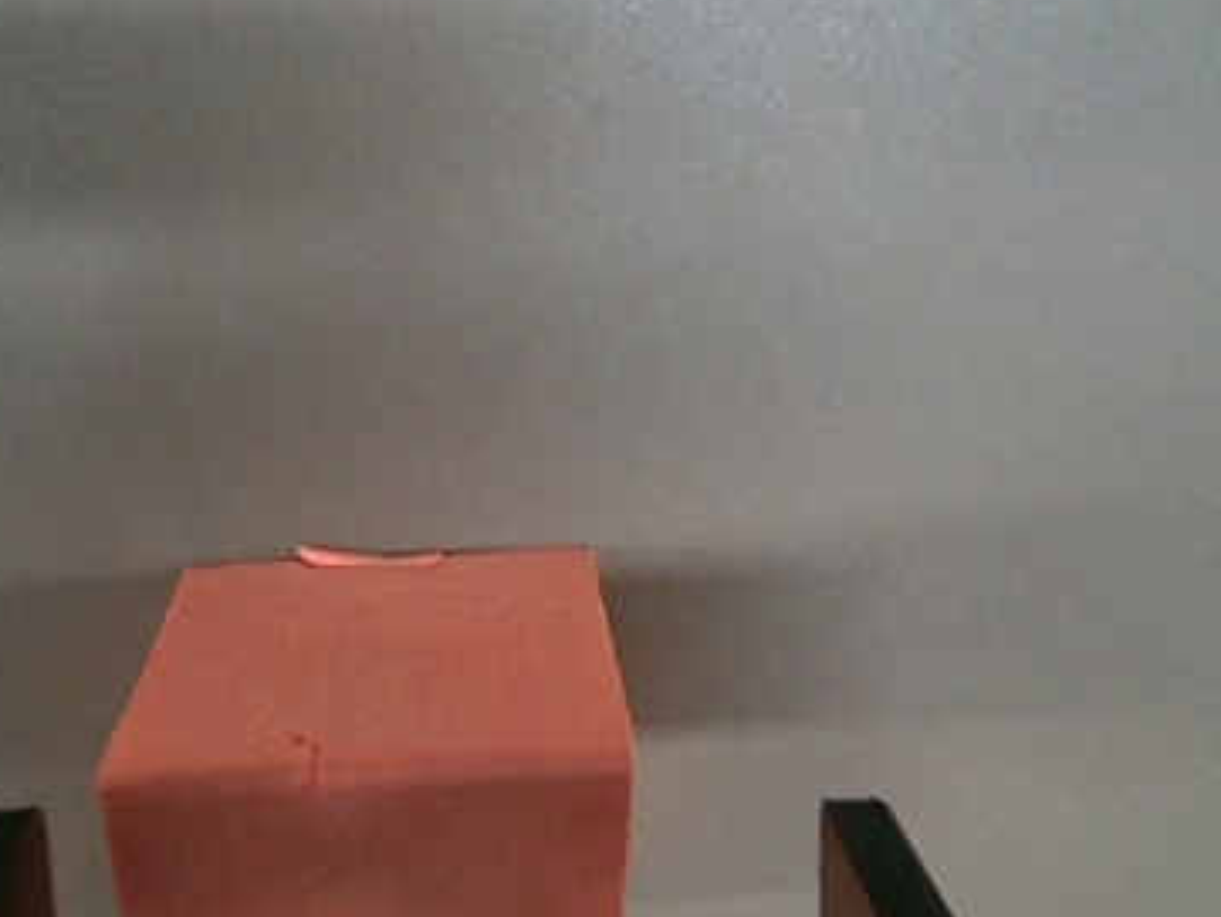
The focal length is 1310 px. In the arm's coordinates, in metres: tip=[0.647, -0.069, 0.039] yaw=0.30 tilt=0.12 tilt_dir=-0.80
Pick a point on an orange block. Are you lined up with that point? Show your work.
Orange block: at (363, 776)
Going straight down, the gripper lands at: (439, 833)
Error right in the picture: about -0.007 m
Error up in the picture: about 0.020 m
Picture right, in the arm's axes = (cos(yaw), sin(yaw)) = (cos(0.30), sin(0.30)) = (0.955, 0.296)
Picture up, in the arm's axes = (-sin(yaw), cos(yaw)) = (-0.296, 0.955)
Move = error right * picture right + error up * picture up = -0.007 * (0.955, 0.296) + 0.020 * (-0.296, 0.955) = (-0.013, 0.017) m
Target = tip + move = (0.647, -0.069) + (-0.013, 0.017) = (0.634, -0.052) m
Length of the move = sqrt((-0.013)^2 + 0.017^2) = 0.021 m
Lined up (within 0.02 m)? 0.021 >= 0.02, so no
